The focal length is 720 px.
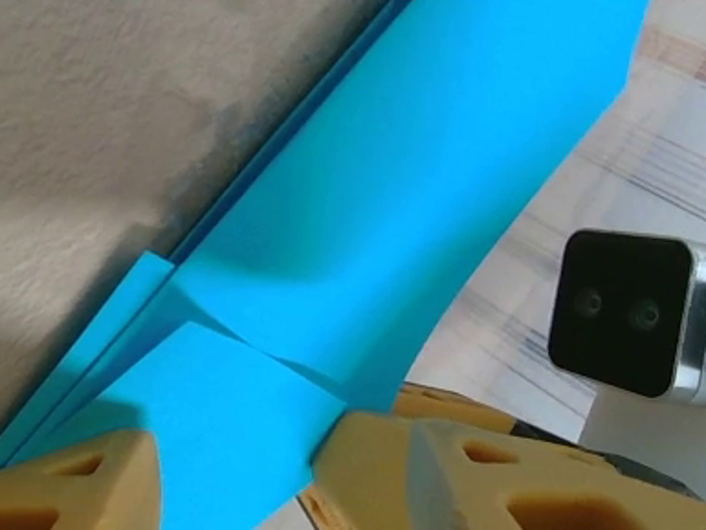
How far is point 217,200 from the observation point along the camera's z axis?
0.281 feet

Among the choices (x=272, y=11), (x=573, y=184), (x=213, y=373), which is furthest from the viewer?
(x=573, y=184)

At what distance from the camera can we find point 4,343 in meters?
0.07

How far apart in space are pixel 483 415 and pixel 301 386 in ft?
0.26

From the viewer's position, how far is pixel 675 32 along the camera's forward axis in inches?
14.20

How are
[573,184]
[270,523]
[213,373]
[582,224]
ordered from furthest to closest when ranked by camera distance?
[582,224], [573,184], [270,523], [213,373]

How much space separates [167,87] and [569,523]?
2.35 inches

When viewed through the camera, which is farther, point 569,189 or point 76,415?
point 569,189

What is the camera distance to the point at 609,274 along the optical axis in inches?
8.27

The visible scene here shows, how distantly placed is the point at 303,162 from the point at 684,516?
0.05 m

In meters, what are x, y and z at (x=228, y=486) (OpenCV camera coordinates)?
(-0.020, 0.035, 0.114)

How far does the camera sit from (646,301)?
20.0 cm

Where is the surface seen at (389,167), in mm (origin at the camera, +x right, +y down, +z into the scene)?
(5, -14, 102)

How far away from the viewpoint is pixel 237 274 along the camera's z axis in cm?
9.1

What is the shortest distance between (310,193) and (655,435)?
0.495 feet

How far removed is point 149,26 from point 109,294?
32 millimetres

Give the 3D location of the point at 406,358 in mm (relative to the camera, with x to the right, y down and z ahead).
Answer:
(10, 18, 143)

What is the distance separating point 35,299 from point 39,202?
0.01 meters

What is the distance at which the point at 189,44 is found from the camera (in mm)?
66

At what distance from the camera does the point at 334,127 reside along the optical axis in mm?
90

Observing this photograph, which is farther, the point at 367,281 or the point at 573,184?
the point at 573,184

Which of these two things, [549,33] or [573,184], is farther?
[573,184]

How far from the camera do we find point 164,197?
0.08 m
